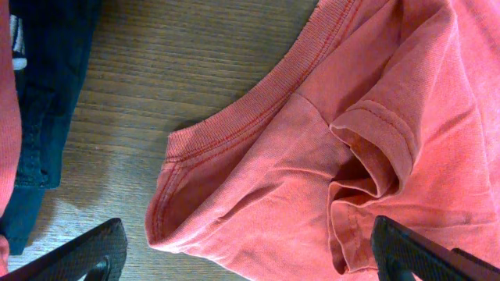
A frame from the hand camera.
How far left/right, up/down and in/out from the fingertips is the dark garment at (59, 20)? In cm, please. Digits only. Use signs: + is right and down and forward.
(-8.3, -7.1, 5.2)

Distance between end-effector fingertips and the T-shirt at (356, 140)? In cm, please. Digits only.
7.6

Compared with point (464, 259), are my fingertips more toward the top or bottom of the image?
top

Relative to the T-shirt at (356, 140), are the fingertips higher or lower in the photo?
lower

